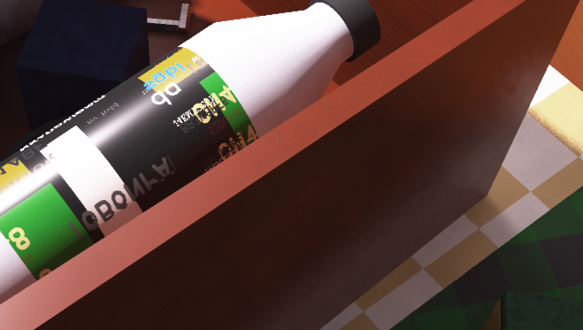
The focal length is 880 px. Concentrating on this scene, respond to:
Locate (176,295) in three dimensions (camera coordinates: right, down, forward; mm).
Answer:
(-36, 42, 279)

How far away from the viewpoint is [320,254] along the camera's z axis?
13.83 inches

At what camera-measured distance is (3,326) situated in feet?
0.75

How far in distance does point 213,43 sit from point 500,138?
0.16m

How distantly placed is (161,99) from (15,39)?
23.8 cm

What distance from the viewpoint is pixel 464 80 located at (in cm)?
33.5

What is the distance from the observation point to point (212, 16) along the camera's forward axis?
0.54 metres

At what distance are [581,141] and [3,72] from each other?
332 mm

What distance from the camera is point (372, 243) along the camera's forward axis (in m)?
0.39

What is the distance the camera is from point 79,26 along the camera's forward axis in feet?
1.48

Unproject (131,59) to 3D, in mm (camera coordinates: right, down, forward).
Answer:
(-81, -53, 447)

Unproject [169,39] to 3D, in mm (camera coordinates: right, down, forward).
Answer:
(-72, -75, 526)

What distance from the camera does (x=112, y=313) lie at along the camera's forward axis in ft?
0.84

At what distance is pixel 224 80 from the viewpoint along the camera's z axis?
0.32m

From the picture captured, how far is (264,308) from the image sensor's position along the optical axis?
0.35m

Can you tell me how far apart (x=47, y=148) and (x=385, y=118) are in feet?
0.38
